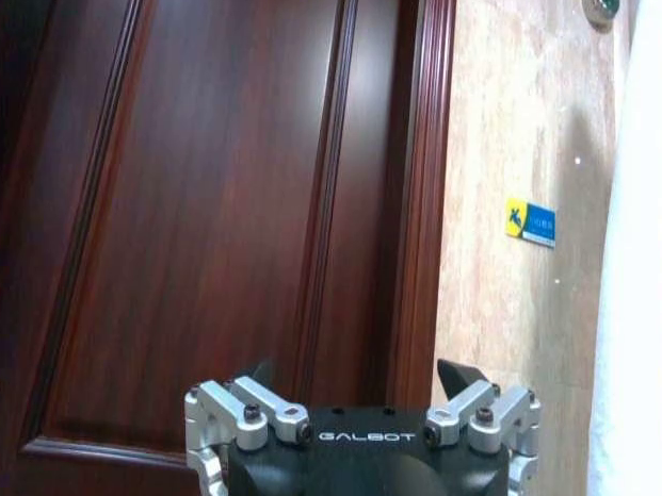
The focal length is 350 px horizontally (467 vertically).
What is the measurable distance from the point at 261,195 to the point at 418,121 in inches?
13.07

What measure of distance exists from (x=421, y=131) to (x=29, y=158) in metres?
0.712

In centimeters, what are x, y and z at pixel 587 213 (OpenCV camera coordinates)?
(57.2, -5.8, 74.8)

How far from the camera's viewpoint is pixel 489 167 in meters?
0.710

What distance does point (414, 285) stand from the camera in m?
0.625

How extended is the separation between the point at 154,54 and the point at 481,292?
736 millimetres

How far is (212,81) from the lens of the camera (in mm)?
713

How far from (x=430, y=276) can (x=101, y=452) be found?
60.1 cm

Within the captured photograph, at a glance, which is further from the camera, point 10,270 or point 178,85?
point 178,85

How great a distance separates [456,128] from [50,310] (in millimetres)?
785

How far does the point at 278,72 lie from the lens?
0.748 m

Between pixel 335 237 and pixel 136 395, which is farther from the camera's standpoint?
pixel 335 237

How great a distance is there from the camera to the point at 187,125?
2.263 ft

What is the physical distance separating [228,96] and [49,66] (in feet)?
1.031

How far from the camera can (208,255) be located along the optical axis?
661mm

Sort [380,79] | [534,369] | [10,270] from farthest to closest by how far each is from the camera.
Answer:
[380,79] > [534,369] > [10,270]

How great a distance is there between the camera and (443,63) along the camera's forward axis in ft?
2.302

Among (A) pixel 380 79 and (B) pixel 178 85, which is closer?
(B) pixel 178 85

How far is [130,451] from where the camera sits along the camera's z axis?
58.0cm

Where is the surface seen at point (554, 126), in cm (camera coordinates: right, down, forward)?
(50.6, -20.7, 76.4)

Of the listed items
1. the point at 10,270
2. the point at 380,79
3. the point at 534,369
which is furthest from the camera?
the point at 380,79

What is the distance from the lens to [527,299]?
2.237 feet

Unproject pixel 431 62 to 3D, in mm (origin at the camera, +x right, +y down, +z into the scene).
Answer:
(206, -285, 700)
